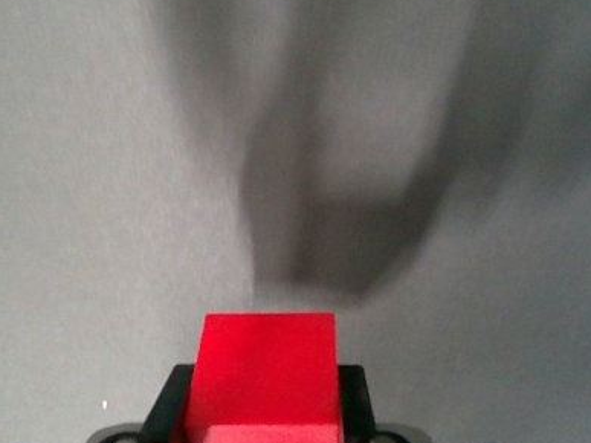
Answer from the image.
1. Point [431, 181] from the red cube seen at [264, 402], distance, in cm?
7.4 cm
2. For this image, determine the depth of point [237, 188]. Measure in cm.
16.8 cm
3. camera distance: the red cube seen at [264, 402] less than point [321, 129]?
Yes
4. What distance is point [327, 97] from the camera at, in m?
0.149 m
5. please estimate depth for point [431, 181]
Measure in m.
0.162 m
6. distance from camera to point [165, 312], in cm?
19.9 cm
